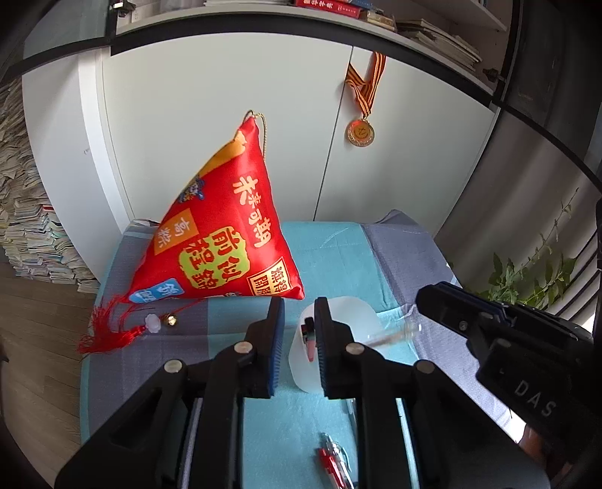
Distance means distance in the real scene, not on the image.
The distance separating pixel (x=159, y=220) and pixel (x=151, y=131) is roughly 10.0 inches.
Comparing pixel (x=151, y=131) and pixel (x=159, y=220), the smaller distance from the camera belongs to pixel (x=151, y=131).
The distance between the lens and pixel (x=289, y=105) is 16.0 inches.
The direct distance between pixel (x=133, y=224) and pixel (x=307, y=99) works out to 16.2 inches.
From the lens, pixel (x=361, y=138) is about 18.4 inches away.
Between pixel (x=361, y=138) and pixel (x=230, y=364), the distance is 20.2 inches.
